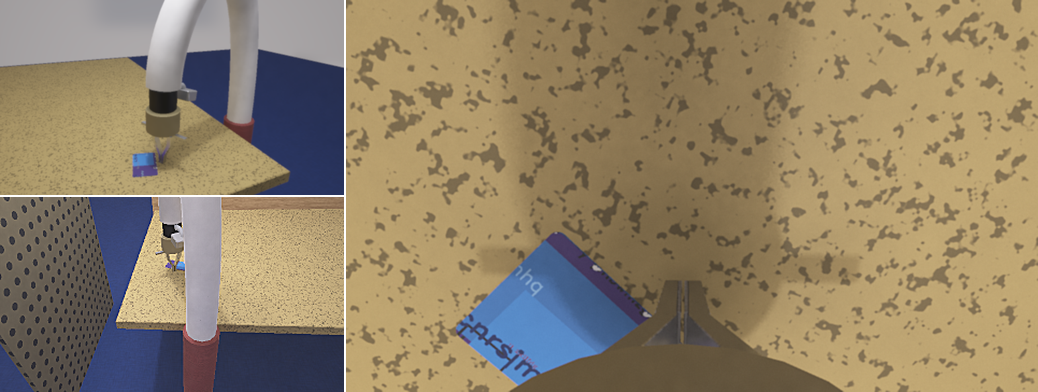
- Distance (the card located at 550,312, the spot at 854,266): 0.10 m
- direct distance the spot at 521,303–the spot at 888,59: 0.14 m
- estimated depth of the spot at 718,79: 0.13 m
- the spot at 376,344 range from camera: 0.15 m
